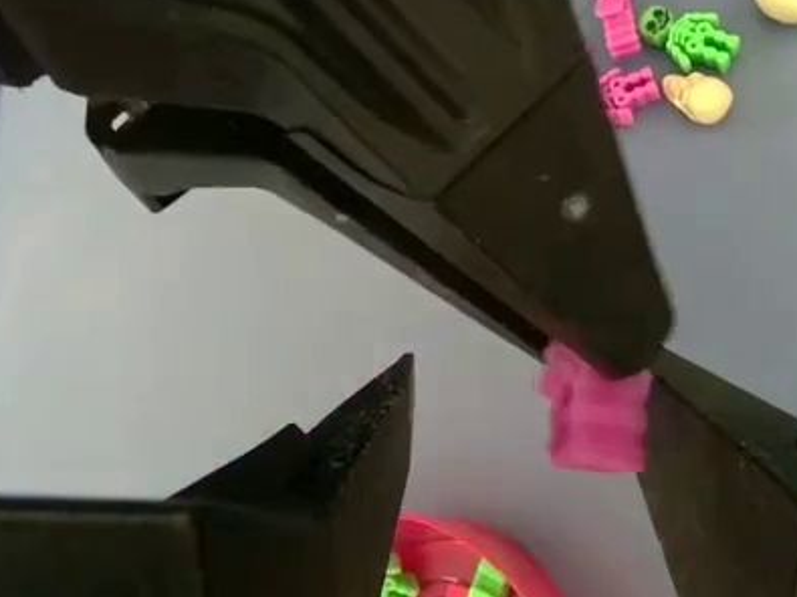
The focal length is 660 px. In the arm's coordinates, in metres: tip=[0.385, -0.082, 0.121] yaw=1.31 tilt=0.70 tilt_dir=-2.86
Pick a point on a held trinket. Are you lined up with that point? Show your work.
Held trinket: at (594, 410)
Going straight down, the gripper lands at: (624, 396)
Error right in the picture ≈ 0.017 m, after correcting for the viewing angle (in raw pixels, the point is left of the landing spot)
Error up in the picture ≈ -0.007 m
Picture right, in the arm's axes = (cos(yaw), sin(yaw)) = (cos(1.31), sin(1.31)) = (0.258, 0.966)
Picture up, in the arm's axes = (-sin(yaw), cos(yaw)) = (-0.966, 0.258)
Move = error right * picture right + error up * picture up = 0.017 * (0.258, 0.966) + (-0.007) * (-0.966, 0.258) = (0.011, 0.015) m
Goal = tip + move = (0.385, -0.082) + (0.011, 0.015) = (0.396, -0.067) m
Distance to move = sqrt(0.011^2 + 0.015^2) = 0.019 m
Lined up (within 0.02 m)? 0.019 < 0.02, so yes
